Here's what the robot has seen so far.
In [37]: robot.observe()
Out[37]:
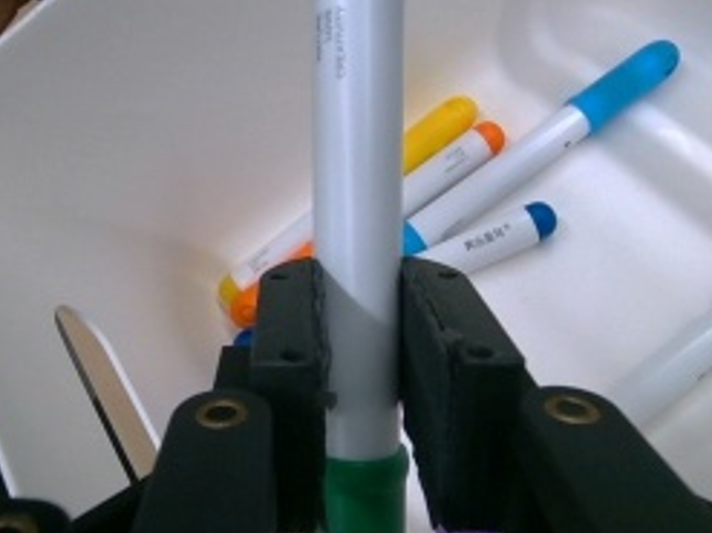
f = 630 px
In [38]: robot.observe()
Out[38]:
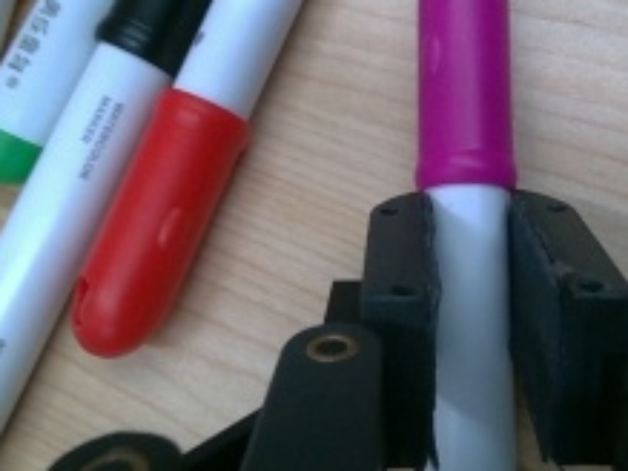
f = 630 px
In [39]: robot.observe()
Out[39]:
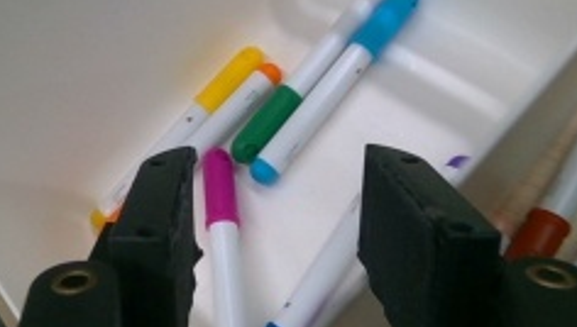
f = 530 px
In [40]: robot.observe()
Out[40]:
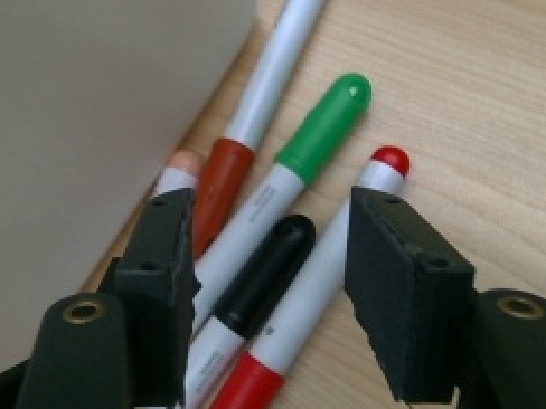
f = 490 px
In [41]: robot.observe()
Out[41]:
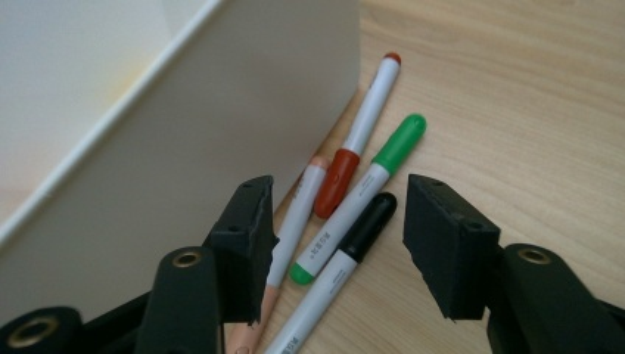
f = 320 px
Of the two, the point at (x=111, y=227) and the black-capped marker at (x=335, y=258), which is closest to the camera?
Looking at the point at (x=111, y=227) and the black-capped marker at (x=335, y=258), what sits nearer the lens is the point at (x=111, y=227).
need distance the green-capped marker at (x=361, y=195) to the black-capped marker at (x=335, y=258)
In the real scene, the green-capped marker at (x=361, y=195) and the black-capped marker at (x=335, y=258) are separated by 4.2 cm, point to point.
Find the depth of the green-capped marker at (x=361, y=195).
The scene depth at the green-capped marker at (x=361, y=195) is 19.9 cm.
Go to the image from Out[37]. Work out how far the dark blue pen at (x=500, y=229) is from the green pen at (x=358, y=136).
The Euclidean distance from the dark blue pen at (x=500, y=229) to the green pen at (x=358, y=136) measures 16.9 cm.
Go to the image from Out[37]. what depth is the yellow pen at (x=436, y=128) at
The image puts the yellow pen at (x=436, y=128) at a depth of 26.7 cm.
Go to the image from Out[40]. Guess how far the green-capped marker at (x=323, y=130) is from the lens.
The green-capped marker at (x=323, y=130) is at a depth of 18.1 cm.
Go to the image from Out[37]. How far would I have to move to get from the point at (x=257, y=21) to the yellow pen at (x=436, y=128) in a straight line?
distance from the point at (x=257, y=21) to the yellow pen at (x=436, y=128) is roughly 9.4 cm
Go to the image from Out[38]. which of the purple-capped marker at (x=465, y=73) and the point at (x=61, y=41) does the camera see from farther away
Looking at the purple-capped marker at (x=465, y=73) and the point at (x=61, y=41), the one further back is the point at (x=61, y=41).
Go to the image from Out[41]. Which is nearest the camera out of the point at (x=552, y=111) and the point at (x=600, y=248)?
In the depth comparison of the point at (x=552, y=111) and the point at (x=600, y=248), the closer one is the point at (x=600, y=248).
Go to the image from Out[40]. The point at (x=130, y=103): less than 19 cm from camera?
Yes
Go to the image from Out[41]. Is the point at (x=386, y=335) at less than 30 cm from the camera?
Yes
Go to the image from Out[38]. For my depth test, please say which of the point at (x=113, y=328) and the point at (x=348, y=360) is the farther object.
Given the point at (x=113, y=328) and the point at (x=348, y=360), the farther one from the lens is the point at (x=113, y=328).
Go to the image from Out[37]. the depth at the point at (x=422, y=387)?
From the look of it, the point at (x=422, y=387) is 8.6 cm from the camera.
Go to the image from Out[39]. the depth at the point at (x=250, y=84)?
The depth of the point at (x=250, y=84) is 29.2 cm.
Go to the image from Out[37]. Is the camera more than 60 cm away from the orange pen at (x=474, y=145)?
No
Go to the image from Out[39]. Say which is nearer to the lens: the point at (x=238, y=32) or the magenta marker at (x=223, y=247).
Of the point at (x=238, y=32) and the magenta marker at (x=223, y=247), the shallower in depth is the magenta marker at (x=223, y=247).
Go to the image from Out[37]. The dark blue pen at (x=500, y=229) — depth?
The dark blue pen at (x=500, y=229) lies at roughly 25.6 cm from the camera.
